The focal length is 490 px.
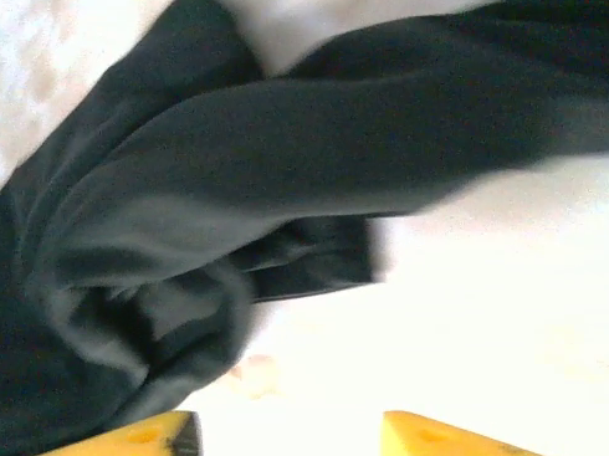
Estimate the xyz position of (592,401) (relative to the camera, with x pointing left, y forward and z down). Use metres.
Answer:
(-0.105, 0.178, 0.064)

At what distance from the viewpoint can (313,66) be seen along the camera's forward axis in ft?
0.650

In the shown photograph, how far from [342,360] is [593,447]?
0.106 meters

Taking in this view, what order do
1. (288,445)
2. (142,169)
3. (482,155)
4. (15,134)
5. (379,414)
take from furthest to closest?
1. (15,134)
2. (288,445)
3. (379,414)
4. (142,169)
5. (482,155)

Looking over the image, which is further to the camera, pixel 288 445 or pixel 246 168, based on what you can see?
pixel 288 445

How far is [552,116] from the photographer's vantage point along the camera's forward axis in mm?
141

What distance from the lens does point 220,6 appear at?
0.247 m

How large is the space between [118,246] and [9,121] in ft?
0.925

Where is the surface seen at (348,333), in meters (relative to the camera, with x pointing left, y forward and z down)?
(-0.021, 0.233, 0.051)

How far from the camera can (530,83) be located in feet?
0.465

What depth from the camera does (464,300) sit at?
202 mm

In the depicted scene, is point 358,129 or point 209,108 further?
point 209,108

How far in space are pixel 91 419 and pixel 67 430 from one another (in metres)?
0.020

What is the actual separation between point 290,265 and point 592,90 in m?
0.140

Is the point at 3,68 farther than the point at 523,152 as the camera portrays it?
Yes

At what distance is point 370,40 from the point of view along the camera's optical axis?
177 millimetres

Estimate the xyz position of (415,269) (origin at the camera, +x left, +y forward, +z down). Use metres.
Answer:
(-0.048, 0.212, 0.018)

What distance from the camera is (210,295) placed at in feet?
0.835

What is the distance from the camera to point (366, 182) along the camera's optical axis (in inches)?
5.85

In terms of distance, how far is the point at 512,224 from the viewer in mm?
190

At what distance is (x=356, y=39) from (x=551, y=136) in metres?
0.078

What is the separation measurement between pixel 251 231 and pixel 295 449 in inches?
5.66

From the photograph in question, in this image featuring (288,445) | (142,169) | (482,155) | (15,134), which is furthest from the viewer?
(15,134)
